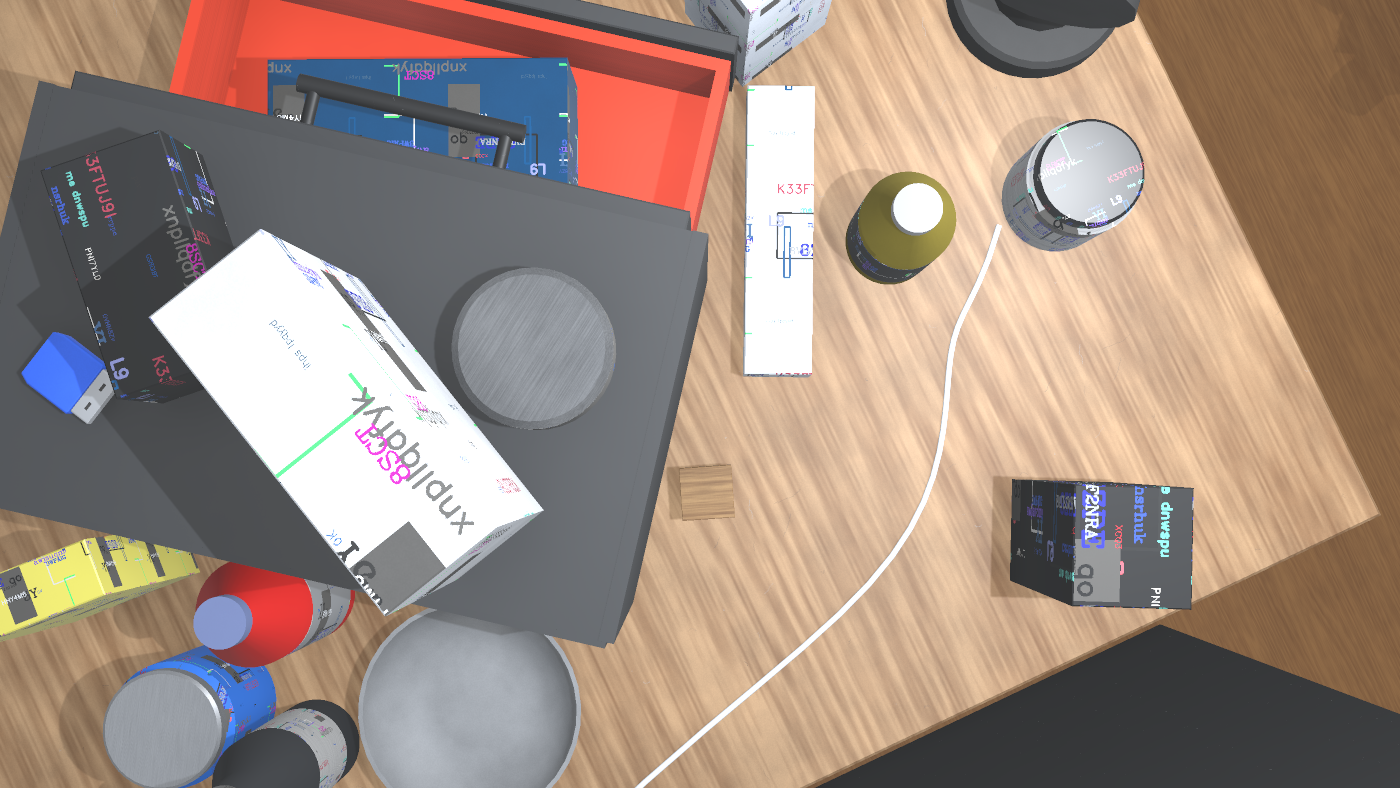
camera range to the bottle at (900, 228) - 38 inches
the jar at (1073, 185) depth estimate - 40 inches
depth of the surface at (534, 119) - 40 inches
the surface at (1366, 64) z-depth - 79 inches
the box at (85, 581) range from camera - 37 inches
